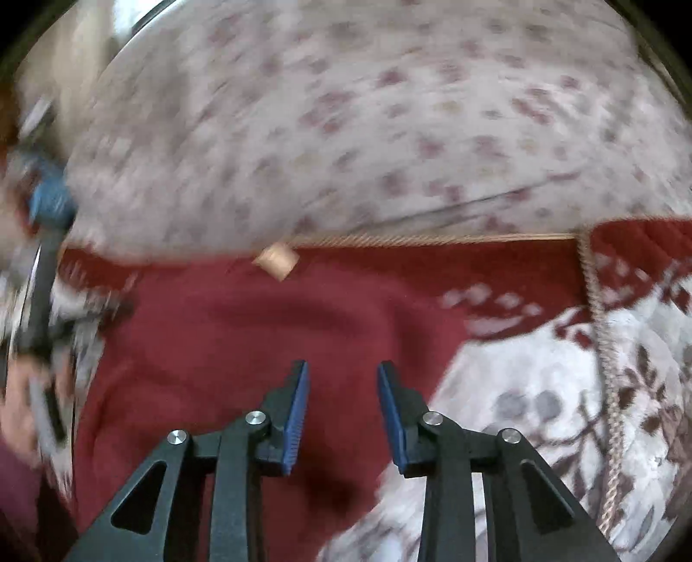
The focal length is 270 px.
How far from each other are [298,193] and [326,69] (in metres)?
0.173

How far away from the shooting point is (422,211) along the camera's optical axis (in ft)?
0.896

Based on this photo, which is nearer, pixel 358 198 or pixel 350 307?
pixel 350 307

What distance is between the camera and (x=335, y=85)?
247 millimetres

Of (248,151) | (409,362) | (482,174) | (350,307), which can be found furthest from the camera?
(248,151)

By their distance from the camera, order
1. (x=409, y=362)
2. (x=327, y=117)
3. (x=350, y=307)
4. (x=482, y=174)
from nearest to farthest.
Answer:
(x=409, y=362)
(x=350, y=307)
(x=482, y=174)
(x=327, y=117)

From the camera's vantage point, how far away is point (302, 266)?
29.8 centimetres

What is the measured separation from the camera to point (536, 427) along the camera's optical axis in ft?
0.431

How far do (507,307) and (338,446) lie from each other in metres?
0.186

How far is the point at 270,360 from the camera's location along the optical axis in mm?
185

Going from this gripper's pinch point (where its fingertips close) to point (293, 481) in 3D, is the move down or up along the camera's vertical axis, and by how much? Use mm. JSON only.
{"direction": "down", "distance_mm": 73}

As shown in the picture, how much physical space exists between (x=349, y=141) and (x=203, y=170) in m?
0.223

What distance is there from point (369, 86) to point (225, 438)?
34.8cm

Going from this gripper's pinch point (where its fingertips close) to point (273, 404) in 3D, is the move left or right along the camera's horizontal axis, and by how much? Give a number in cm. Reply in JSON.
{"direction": "left", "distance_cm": 2.5}

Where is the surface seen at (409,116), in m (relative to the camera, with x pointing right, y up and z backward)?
(0.075, 0.202, -0.239)

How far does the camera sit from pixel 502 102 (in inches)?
7.94

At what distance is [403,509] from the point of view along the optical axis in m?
0.119

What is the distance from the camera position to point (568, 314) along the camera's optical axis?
0.618ft

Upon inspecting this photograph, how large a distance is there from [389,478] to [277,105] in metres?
0.398

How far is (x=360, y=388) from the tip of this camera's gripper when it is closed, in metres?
0.039

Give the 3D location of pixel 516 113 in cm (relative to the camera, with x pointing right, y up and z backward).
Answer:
(20.1, 21.3, -19.9)

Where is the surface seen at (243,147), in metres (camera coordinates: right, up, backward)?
(-0.131, 0.200, -0.296)

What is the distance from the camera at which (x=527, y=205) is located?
0.234 m

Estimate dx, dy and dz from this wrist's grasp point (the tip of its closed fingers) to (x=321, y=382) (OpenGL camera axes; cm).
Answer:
(-1.4, -1.9, -3.9)

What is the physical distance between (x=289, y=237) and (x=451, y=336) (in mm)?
247

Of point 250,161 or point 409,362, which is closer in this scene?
point 409,362

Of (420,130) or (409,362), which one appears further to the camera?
(420,130)
